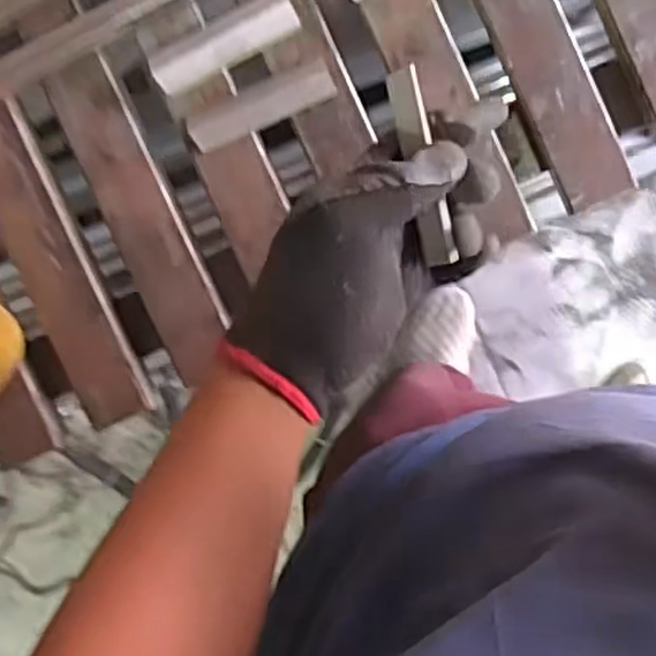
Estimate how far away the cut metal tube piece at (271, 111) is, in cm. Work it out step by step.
Edge pixels: (189, 137), (331, 76)
Real size ≈ 10.8 cm
Size in pixels = sqrt((331 - 189)^2 + (137 - 76)^2) = 155 px
Focal length ≈ 810 px
Distance = focal length * real size / size in pixels = 810 * 10.8 / 155 = 56.4 cm
